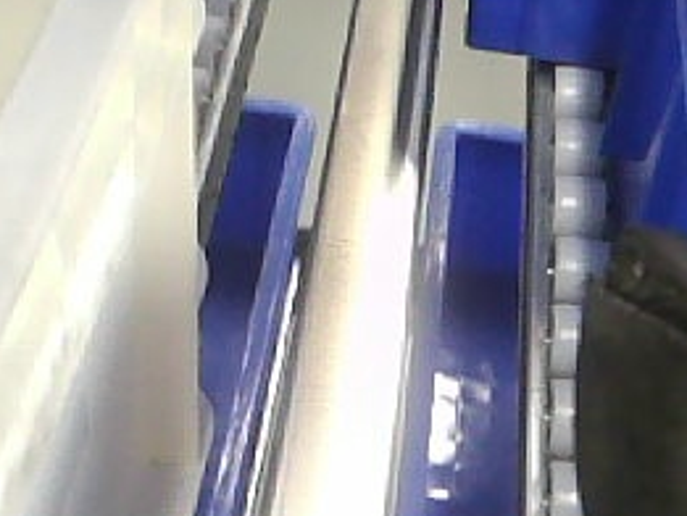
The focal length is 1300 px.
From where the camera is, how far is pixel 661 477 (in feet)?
0.354

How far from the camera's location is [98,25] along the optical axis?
0.740ft

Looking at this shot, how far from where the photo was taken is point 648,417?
11.0 centimetres

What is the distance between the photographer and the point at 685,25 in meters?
0.322

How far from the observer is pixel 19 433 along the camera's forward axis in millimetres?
205

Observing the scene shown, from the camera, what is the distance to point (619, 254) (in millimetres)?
122

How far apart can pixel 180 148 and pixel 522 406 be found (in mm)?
209

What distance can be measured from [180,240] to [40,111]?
0.134 meters

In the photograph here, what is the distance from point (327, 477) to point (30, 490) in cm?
16.9

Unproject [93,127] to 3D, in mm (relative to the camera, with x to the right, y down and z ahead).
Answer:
(-42, -22, 218)

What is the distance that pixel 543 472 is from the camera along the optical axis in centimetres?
43.3

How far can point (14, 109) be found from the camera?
0.685ft

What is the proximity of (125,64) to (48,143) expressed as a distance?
0.041 metres

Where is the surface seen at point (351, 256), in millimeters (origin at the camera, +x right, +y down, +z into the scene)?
(2, 0, 445)

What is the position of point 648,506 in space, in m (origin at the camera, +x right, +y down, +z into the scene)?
(0.026, 0.022, 0.111)

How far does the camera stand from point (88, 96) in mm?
214
